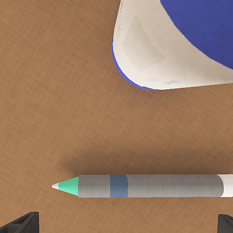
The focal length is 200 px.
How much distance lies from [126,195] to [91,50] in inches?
4.29

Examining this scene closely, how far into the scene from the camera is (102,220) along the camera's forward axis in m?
0.16

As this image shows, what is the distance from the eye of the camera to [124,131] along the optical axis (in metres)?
0.15

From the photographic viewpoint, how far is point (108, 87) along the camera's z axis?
0.490ft

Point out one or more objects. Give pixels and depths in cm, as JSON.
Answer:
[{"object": "marker", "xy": [152, 186], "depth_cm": 14.4}]

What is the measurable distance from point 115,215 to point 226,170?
0.10 m

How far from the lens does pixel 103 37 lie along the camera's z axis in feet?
0.48

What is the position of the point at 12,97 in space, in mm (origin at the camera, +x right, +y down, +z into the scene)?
(-77, -14, 144)

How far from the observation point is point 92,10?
143mm

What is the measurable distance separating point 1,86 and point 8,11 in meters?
0.05

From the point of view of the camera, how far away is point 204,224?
168 mm

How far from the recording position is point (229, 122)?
161 mm

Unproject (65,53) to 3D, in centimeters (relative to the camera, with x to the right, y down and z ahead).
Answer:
(-3.7, -4.6, 14.4)

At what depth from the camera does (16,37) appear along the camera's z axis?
0.14 metres

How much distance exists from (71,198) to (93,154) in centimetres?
3.9
